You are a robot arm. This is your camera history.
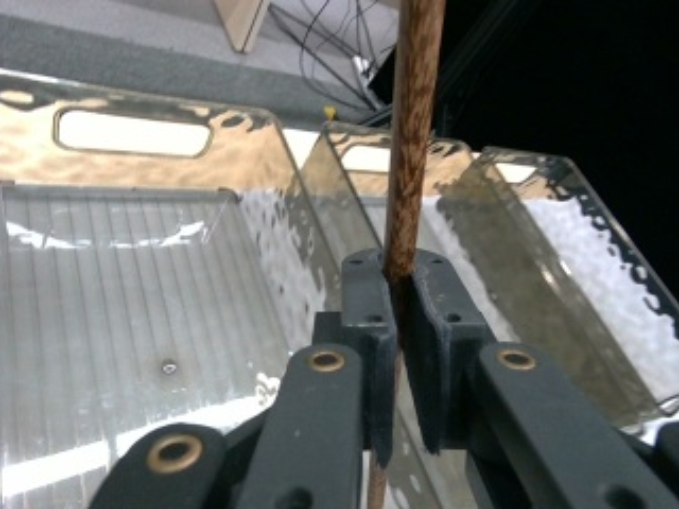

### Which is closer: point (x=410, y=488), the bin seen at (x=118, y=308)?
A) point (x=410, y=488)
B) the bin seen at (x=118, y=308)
A

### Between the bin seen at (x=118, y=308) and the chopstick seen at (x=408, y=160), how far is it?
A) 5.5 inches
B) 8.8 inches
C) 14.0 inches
B

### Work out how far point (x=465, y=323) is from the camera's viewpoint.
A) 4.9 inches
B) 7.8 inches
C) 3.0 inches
C

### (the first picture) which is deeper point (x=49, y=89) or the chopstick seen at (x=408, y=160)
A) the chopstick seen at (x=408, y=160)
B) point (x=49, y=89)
B

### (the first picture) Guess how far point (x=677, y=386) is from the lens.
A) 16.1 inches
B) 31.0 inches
A

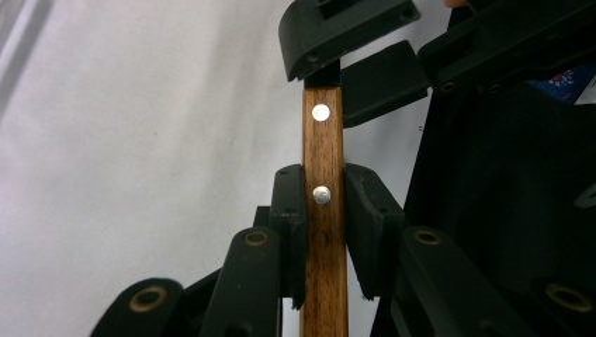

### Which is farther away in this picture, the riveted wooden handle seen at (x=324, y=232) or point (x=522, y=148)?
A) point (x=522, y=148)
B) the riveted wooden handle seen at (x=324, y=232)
A

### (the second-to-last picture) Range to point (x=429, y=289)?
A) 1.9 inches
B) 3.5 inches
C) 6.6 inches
B

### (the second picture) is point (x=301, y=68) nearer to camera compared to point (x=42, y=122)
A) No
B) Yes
B

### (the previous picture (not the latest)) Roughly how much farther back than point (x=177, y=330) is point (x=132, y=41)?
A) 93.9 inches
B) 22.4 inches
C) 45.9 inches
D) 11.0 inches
C

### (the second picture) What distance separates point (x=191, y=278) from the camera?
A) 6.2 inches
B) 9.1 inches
A

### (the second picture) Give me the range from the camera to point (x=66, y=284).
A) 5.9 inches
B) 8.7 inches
A

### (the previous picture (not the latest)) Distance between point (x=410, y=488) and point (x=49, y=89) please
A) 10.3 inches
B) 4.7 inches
A

